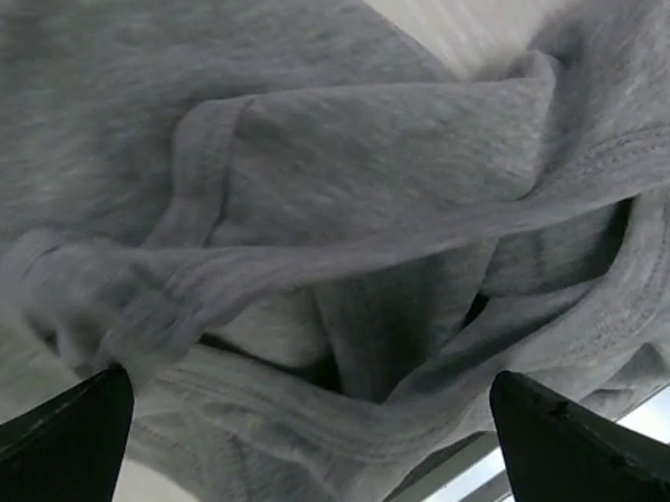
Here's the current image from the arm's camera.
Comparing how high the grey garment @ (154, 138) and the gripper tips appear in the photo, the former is higher.
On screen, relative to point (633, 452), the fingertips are higher.
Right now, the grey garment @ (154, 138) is 7.2 centimeters from the gripper tips.
